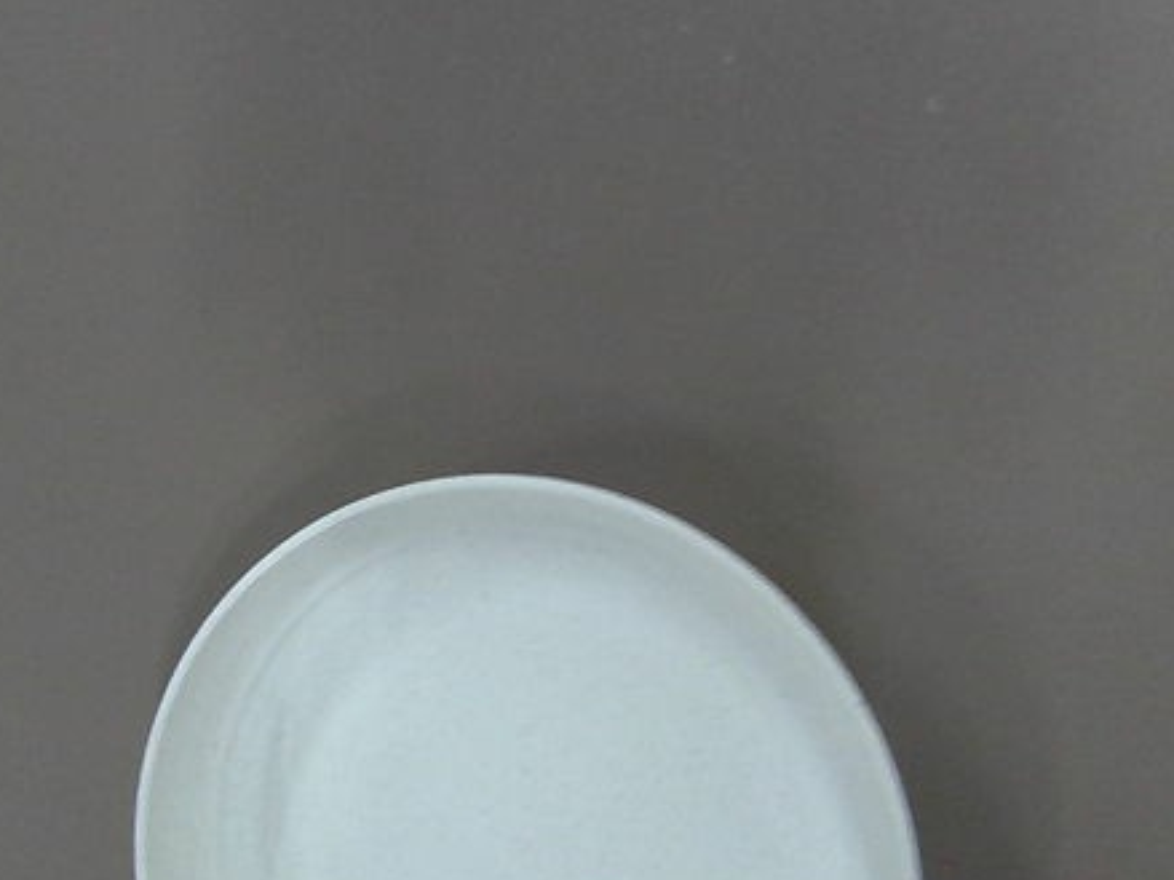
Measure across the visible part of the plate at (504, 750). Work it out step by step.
Real size ≈ 19.2 cm
Opposite edges: (140, 779), (897, 779)
Size in pixels = 897 − 140 = 757 px
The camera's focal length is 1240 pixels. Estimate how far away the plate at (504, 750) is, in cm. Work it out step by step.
Depth = focal length × real size ÷ size in pixels = 1240 × 19.2 ÷ 757 = 31.5 cm
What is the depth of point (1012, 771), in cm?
30.3
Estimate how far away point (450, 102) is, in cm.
33.3
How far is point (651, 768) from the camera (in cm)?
31.6
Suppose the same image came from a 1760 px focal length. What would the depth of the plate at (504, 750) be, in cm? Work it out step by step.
Depth = focal length × real size ÷ size in pixels = 1760 × 19.2 ÷ 757 = 44.6 cm
